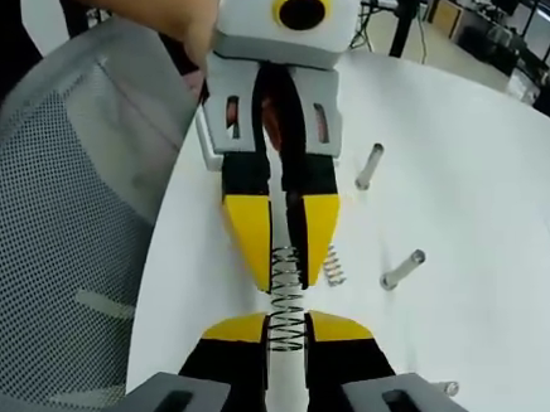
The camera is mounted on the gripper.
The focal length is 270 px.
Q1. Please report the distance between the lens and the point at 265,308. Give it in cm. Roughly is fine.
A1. I'd estimate 21 cm.

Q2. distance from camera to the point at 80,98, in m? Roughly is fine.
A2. Somewhere near 0.19 m.

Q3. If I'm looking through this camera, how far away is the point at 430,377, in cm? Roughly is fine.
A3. Depth: 17 cm.

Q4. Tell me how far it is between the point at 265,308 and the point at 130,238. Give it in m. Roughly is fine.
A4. My estimate is 0.15 m.

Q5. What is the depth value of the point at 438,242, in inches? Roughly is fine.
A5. The camera is 10 in from the point at 438,242.

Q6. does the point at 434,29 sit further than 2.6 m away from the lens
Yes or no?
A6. yes

